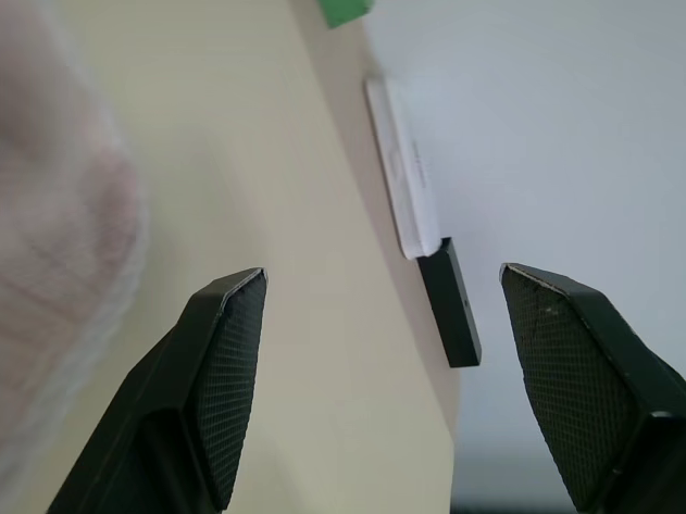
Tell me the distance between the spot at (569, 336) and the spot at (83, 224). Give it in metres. 0.118 m
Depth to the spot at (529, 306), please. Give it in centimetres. 8.8 cm
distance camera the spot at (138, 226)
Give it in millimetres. 131 mm
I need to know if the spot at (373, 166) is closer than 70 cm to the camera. yes
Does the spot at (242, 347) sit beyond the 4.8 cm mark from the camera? yes
